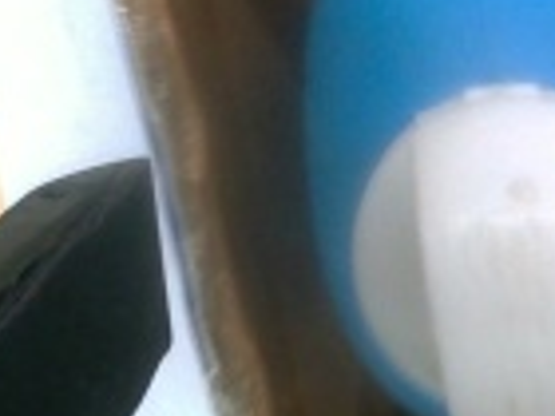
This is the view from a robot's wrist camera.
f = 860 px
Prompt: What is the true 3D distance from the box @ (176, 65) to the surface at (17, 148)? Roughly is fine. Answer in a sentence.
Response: distance from the box @ (176, 65) to the surface at (17, 148) is roughly 220 millimeters

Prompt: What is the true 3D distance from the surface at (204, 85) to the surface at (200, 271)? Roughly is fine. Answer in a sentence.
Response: distance from the surface at (204, 85) to the surface at (200, 271) is roughly 27 millimeters

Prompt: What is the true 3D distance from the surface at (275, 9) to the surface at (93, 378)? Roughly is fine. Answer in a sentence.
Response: distance from the surface at (275, 9) to the surface at (93, 378) is roughly 101 millimeters

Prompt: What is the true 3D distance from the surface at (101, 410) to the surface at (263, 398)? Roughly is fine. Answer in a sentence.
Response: distance from the surface at (101, 410) to the surface at (263, 398) is roughly 48 millimeters

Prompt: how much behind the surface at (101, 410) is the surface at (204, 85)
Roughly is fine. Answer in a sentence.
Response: The offset in depth of the surface at (204, 85) relative to the surface at (101, 410) is 39 millimeters.

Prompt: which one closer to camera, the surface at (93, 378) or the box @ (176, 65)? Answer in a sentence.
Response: Comparing how far the surface at (93, 378) and the box @ (176, 65) are from the camera, the nearer is the surface at (93, 378).

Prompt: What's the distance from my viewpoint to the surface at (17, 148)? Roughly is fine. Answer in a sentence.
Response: The z-distance from the camera to the surface at (17, 148) is 328 millimeters.

